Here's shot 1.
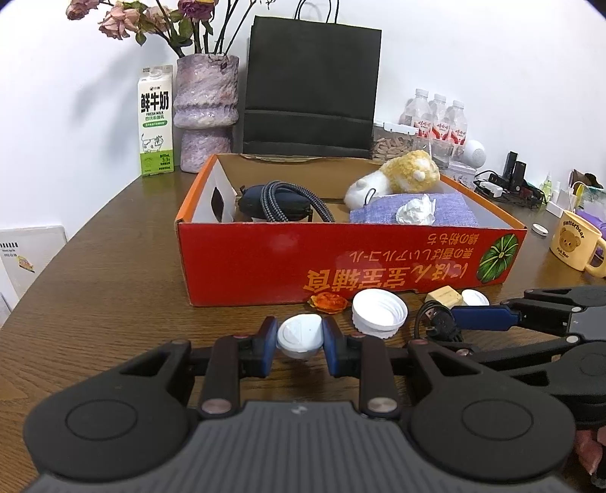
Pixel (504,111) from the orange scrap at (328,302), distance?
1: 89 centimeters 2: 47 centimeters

1

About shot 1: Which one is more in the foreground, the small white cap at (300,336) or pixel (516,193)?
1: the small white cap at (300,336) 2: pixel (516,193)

1

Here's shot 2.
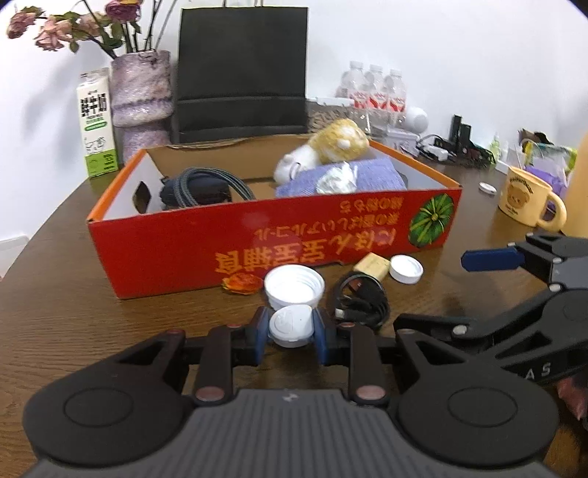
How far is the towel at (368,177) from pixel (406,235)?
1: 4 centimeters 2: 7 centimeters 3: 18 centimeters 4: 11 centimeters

2

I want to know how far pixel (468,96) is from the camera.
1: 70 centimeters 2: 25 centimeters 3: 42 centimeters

1

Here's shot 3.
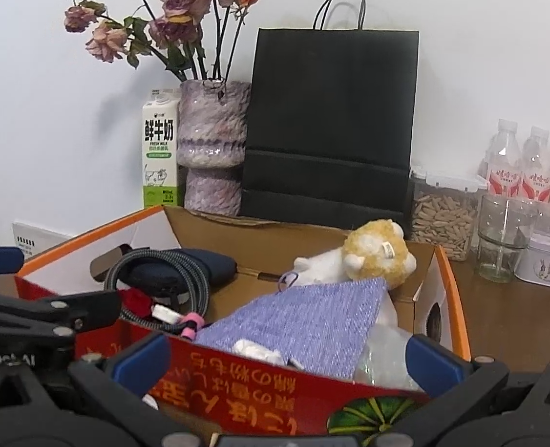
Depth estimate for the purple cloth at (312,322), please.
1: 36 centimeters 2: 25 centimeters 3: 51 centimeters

2

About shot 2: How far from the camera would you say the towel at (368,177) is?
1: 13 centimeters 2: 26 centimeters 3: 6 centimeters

2

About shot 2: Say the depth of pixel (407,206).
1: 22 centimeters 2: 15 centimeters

1

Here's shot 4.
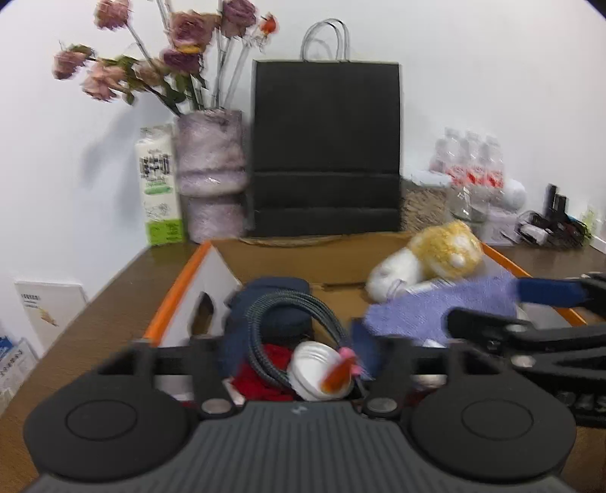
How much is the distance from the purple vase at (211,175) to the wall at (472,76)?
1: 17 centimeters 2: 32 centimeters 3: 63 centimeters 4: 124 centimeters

3

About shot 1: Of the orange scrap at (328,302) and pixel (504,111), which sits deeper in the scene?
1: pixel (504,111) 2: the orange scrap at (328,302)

1

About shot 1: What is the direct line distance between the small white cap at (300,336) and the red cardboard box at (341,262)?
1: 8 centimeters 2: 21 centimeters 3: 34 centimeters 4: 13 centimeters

1

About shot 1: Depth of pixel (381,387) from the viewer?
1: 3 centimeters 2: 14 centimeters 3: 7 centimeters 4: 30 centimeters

3

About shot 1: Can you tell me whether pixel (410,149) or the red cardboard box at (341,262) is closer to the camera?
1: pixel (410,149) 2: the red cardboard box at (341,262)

2

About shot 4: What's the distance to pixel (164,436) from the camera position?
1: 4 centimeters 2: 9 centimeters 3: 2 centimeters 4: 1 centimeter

1

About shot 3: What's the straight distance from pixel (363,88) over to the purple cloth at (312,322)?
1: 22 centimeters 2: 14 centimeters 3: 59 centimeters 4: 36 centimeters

4

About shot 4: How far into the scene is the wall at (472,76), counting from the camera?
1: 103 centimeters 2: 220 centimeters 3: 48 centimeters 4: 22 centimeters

3

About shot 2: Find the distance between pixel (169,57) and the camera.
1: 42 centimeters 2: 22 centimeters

1

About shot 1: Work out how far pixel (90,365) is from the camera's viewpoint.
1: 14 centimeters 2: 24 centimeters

1

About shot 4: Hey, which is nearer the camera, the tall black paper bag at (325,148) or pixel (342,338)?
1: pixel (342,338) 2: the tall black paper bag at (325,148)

1

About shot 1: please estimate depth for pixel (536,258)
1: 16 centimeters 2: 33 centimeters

2

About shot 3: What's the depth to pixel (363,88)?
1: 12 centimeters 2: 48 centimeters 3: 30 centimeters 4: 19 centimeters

2

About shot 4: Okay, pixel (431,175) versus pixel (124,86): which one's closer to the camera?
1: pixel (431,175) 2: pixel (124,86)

2

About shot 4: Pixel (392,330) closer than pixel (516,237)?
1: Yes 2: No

1

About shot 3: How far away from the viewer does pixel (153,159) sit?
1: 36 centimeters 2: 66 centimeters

2

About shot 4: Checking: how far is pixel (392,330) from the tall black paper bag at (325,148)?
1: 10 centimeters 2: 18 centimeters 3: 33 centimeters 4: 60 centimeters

3

